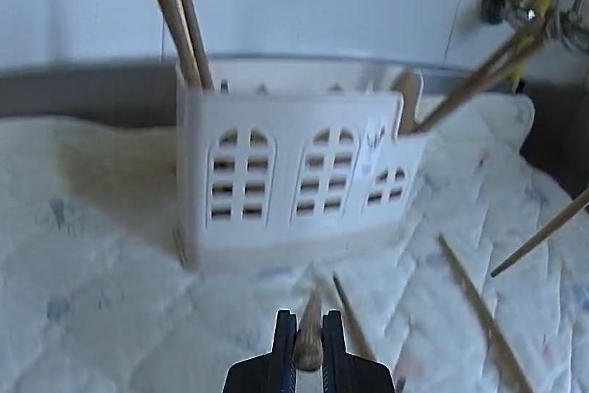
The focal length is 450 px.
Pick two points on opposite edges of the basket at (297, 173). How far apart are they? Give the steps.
Actual size ≈ 14.6 cm
Edges: (302, 75), (302, 261)
Size in pixels = 261 − 75 = 186 px
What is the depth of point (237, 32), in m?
0.41
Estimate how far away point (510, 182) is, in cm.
53.6
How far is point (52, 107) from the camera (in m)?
0.35
